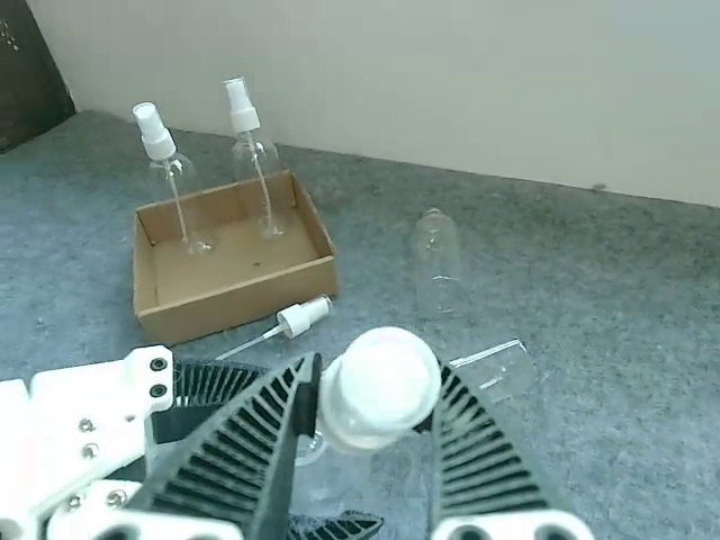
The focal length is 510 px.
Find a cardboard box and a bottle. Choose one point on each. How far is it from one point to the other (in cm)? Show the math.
Cardboard box: at (263, 281), depth: about 38.5 cm
Bottle: at (173, 177), depth: about 42.3 cm
Difference in the image plane: about 12.0 cm
Depth difference = 42.3 - 38.5 = 3.8 cm
Straight-line distance = sqrt(difference in the image plane^2 + depth difference^2) = sqrt(12.0^2 + 3.8^2) = 12.6 cm
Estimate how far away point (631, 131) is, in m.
0.457
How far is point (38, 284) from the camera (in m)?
0.462
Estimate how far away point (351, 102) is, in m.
0.553
